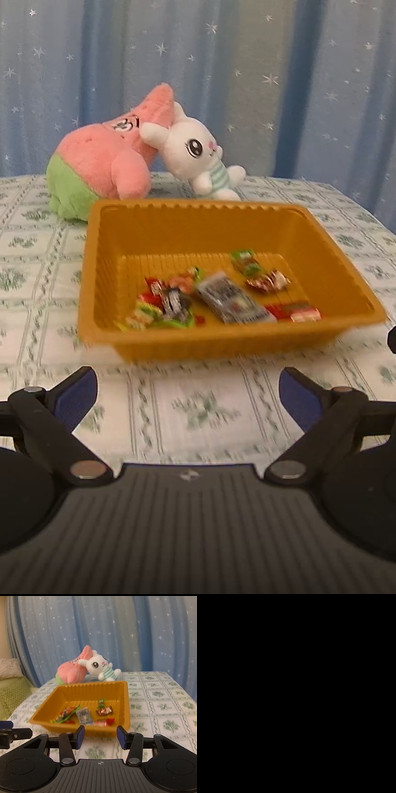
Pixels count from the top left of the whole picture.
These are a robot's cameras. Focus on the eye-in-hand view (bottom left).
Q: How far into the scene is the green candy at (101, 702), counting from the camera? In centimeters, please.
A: Approximately 38.6 cm.
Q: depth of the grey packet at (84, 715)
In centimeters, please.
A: The grey packet at (84, 715) sits about 33.1 cm away.
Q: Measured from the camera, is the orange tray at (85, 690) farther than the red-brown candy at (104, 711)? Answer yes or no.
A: Yes
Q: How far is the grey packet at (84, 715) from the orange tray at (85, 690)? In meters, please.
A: About 0.116 m, straight-line.
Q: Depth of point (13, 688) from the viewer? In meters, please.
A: Estimated at 1.001 m.
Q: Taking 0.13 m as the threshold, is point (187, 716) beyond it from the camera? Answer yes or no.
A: Yes
